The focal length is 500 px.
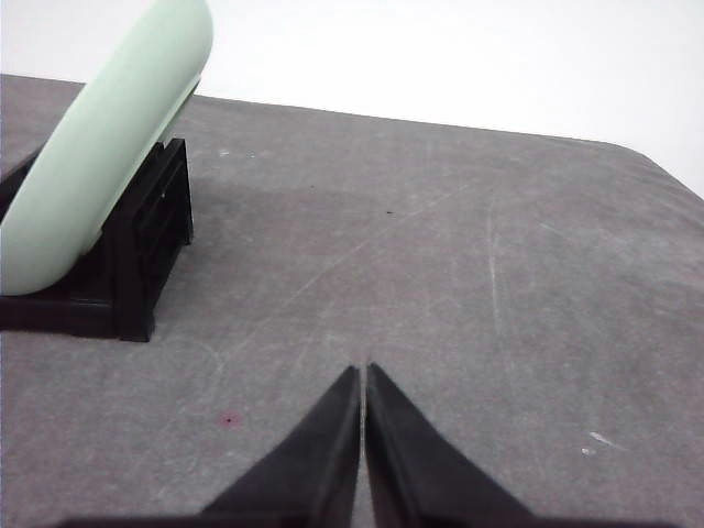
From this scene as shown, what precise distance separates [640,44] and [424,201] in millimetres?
411

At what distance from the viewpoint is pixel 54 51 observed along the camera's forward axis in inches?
24.97

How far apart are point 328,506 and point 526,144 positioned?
0.677 m

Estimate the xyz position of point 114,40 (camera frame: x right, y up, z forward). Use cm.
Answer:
(-31.1, 28.1, 63.1)

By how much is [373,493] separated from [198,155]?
0.470 m

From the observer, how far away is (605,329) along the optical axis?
0.349m

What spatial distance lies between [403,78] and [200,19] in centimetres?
46.2

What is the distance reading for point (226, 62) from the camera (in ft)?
2.133

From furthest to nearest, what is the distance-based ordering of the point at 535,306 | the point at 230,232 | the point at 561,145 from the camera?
the point at 561,145 > the point at 230,232 > the point at 535,306

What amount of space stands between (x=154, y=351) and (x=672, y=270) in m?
0.417

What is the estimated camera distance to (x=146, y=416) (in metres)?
0.244

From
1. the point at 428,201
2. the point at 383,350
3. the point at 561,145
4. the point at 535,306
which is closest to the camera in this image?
the point at 383,350

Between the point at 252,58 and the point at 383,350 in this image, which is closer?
the point at 383,350

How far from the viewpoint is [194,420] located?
0.807 ft

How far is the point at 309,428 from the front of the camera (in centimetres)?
9.0

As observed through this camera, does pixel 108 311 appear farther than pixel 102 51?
No

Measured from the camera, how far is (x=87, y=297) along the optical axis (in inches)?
10.74

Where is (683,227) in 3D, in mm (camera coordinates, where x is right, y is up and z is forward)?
(330, 36, 512)

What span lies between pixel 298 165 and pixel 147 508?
1.232 feet

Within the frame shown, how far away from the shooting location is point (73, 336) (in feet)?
0.926

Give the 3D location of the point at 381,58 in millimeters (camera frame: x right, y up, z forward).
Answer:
(26, 268, 655)

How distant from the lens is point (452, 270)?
390 millimetres

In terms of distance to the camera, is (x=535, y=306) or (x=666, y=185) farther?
(x=666, y=185)
